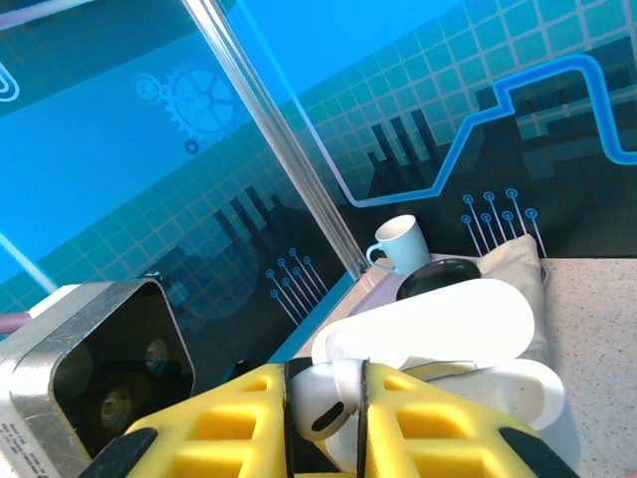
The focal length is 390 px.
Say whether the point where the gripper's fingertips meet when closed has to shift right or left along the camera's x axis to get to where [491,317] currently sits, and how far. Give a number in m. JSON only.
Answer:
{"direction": "right", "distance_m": 0.043}

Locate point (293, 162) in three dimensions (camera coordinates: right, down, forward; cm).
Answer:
(-5.9, -17.5, 85.4)

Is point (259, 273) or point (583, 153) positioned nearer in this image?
point (583, 153)

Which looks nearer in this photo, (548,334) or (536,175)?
(548,334)

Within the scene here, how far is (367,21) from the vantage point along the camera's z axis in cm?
58.2

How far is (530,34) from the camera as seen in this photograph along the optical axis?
0.46 metres

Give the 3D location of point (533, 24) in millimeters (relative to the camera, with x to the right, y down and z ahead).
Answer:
(252, -257, 454)

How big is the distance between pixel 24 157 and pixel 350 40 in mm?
533

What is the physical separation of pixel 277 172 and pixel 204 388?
462 mm

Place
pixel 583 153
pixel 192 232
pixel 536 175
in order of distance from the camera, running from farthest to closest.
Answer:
pixel 192 232, pixel 536 175, pixel 583 153

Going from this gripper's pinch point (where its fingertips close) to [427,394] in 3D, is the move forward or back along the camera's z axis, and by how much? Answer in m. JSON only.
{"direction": "back", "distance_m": 0.020}

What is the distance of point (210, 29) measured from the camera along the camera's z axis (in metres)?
0.75

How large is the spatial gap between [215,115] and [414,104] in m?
0.39

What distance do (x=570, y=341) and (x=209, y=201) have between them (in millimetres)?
628

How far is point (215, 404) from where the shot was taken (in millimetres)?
71

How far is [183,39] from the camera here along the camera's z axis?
0.73 meters

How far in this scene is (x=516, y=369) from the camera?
100 millimetres

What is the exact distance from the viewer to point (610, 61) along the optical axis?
43.0 centimetres

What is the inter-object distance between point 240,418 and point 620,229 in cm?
63.0

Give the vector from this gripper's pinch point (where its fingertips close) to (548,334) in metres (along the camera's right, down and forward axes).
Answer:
(0.298, 0.085, 0.412)

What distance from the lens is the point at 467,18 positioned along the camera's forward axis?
19.44 inches

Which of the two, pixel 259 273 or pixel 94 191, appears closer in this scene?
pixel 94 191

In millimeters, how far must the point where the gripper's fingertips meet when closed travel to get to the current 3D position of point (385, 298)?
675

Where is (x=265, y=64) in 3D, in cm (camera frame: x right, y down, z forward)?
(-10.9, -35.5, 77.1)

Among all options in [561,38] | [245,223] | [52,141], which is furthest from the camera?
[245,223]

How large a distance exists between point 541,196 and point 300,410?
60.3 centimetres

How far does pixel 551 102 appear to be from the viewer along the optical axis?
49.0 centimetres
